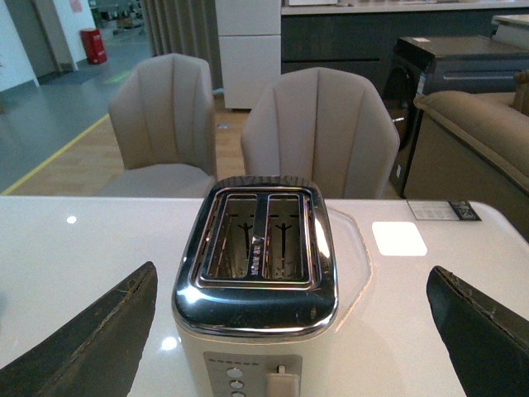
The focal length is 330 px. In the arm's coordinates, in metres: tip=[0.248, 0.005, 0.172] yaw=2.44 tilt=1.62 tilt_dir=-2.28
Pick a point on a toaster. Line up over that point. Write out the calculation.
Toaster: at (255, 273)
Spot straight below the gripper: below the image
Offset right in the image: about -0.020 m
Offset up in the image: about 0.166 m
Image right, in the arm's axes = (cos(yaw), sin(yaw)) = (cos(2.44), sin(2.44)) = (-0.764, 0.645)
Image up, in the arm's axes = (-sin(yaw), cos(yaw)) = (-0.645, -0.764)
Move = offset right * image right + offset up * image up = -0.020 * (-0.764, 0.645) + 0.166 * (-0.645, -0.764) = (-0.092, -0.140) m
Target = tip + move = (0.248, 0.005) + (-0.092, -0.140) = (0.156, -0.135) m
Distance to move = sqrt((-0.092)^2 + (-0.140)^2) = 0.168 m
Lined up before the move (within 0.02 m)? 0.168 >= 0.02, so no
